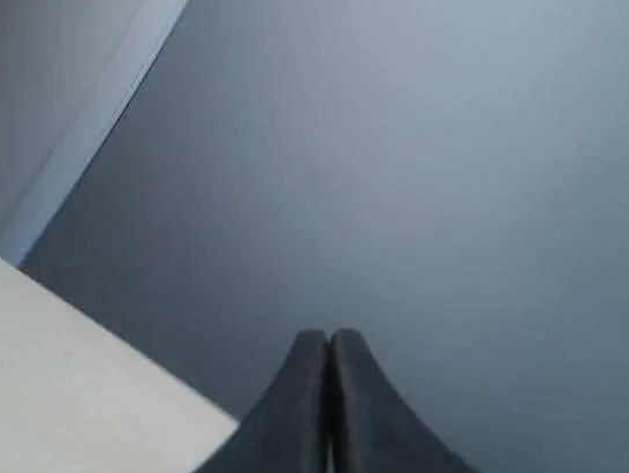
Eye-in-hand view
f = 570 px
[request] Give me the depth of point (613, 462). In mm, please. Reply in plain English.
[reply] 1000 millimetres.
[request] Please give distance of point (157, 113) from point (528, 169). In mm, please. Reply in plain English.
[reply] ~639 millimetres
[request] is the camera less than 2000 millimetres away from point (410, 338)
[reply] yes
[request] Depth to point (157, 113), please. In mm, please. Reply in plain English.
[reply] It's about 978 millimetres away.
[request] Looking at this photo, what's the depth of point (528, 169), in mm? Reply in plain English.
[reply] Its depth is about 954 millimetres.
